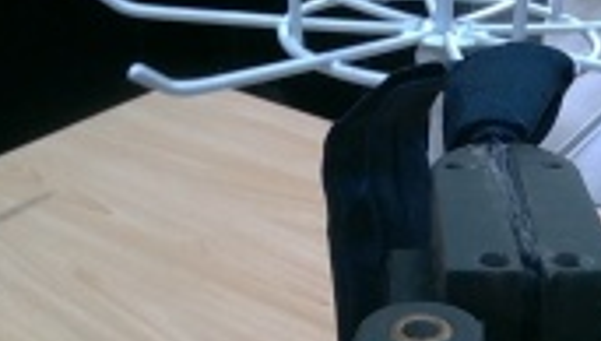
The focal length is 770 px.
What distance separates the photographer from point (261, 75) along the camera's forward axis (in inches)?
7.71

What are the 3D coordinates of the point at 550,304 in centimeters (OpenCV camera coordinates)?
(2.6, 1.4, 7.5)

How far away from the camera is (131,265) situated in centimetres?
47.9

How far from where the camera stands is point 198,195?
0.547 m

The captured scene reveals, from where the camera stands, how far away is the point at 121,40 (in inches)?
58.17

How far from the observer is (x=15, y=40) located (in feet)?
4.337

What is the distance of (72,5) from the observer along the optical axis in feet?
4.521

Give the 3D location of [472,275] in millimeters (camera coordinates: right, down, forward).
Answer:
(18, 11, 77)

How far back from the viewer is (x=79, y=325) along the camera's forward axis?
436 mm

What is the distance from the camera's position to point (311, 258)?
475 mm

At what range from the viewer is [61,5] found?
4.472 ft

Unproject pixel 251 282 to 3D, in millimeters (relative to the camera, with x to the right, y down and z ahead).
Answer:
(-26, 66, 458)
